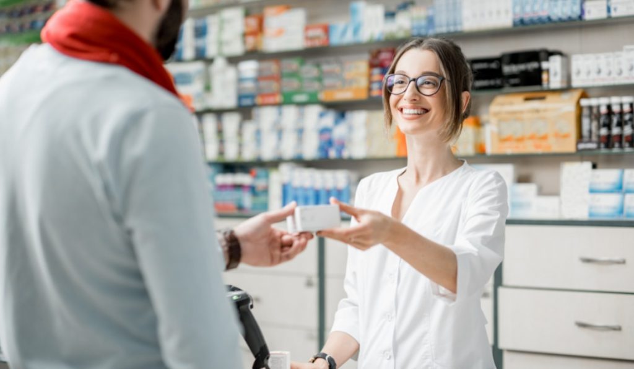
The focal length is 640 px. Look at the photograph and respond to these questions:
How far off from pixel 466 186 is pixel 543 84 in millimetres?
2152

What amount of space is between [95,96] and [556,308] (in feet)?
9.91

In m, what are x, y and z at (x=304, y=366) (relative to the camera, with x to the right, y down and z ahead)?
(-0.03, 0.44, 1.54)

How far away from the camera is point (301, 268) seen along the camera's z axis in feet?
12.9

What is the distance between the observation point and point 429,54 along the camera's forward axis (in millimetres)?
1788

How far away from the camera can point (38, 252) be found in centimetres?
80

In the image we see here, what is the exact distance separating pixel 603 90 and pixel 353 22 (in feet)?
5.07

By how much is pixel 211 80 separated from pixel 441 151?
306 centimetres

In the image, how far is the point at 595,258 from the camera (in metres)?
3.23

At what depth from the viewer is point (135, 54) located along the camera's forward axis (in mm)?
824

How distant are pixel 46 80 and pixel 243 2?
3.96 meters

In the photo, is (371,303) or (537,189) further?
(537,189)

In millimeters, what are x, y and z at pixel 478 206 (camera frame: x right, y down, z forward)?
(400, 54, 1593)

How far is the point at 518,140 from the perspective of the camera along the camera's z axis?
3611 millimetres

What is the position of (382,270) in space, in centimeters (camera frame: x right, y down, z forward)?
(17, 23, 171)

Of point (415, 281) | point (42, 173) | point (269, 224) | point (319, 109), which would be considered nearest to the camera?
point (42, 173)

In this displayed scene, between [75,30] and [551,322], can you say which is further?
[551,322]

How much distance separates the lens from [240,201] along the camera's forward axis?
4379mm

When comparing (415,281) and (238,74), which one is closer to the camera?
(415,281)

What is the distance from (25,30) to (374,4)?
288 cm

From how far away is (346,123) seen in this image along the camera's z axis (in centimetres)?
408

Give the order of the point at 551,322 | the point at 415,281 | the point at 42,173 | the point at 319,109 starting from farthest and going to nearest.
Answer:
the point at 319,109 → the point at 551,322 → the point at 415,281 → the point at 42,173

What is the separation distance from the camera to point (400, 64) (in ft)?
6.00
